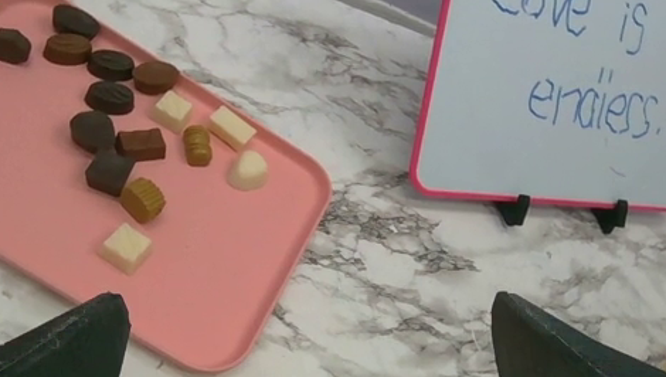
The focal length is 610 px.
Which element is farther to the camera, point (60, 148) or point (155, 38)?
point (155, 38)

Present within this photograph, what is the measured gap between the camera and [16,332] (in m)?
0.361

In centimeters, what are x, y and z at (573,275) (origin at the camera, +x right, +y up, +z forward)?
(24.5, -8.9, 61.8)

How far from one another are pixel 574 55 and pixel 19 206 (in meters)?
0.498

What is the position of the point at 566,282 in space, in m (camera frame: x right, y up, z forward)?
(0.234, -0.095, 0.608)

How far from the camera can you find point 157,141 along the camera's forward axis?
0.467 m

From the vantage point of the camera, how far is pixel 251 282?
1.471ft

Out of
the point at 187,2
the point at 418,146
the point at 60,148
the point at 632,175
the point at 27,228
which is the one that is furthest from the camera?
the point at 632,175

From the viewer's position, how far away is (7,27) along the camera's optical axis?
487 mm

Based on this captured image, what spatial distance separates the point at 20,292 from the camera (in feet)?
1.233

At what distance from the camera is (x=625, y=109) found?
0.643m

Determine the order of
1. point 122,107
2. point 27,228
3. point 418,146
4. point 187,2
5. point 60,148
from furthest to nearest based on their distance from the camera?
point 187,2
point 418,146
point 122,107
point 60,148
point 27,228

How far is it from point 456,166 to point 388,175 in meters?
0.064

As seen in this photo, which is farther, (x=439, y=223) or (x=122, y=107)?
(x=439, y=223)

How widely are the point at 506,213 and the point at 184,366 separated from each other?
361 mm

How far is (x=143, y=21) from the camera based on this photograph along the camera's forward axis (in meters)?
0.561

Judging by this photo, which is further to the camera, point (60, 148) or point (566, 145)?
point (566, 145)

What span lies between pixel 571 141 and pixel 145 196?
423 mm

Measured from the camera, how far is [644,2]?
0.614 m

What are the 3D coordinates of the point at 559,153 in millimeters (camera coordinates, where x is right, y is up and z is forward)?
(227, 34, 617)

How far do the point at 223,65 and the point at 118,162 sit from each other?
174 millimetres

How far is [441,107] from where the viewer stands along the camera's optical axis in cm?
54.3

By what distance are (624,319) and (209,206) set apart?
0.435 meters
